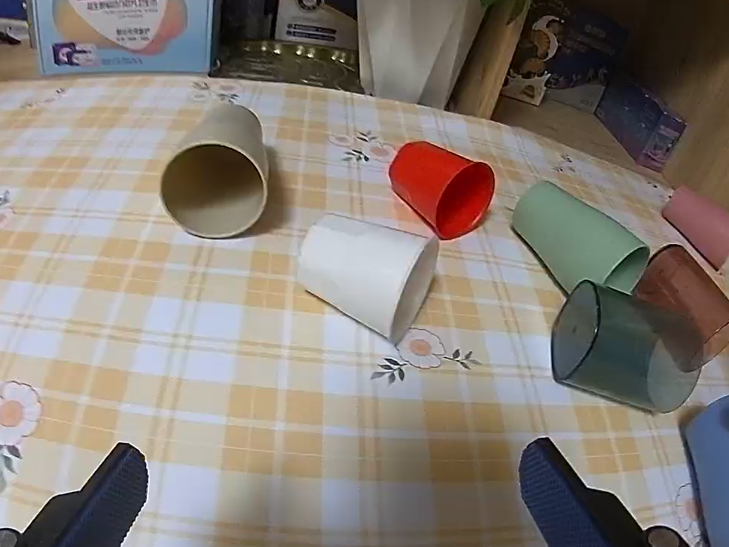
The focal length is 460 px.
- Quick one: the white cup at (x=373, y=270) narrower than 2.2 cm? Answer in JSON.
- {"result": false}
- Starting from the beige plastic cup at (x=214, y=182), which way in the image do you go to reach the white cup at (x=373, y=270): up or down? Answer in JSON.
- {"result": "down"}
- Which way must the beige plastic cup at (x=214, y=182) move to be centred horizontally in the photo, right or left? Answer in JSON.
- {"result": "right"}
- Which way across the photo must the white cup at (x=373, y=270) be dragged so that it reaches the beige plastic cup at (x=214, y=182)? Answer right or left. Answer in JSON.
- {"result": "left"}
